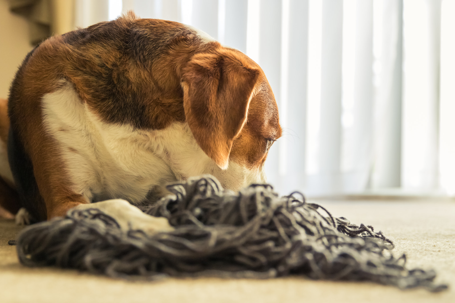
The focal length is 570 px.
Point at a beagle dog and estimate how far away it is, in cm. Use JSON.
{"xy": [133, 115], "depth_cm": 72.2}
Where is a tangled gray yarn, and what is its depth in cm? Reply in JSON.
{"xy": [223, 239], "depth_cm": 51.3}
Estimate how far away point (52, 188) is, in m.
0.691
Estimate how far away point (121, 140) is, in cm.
71.8
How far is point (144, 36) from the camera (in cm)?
75.2
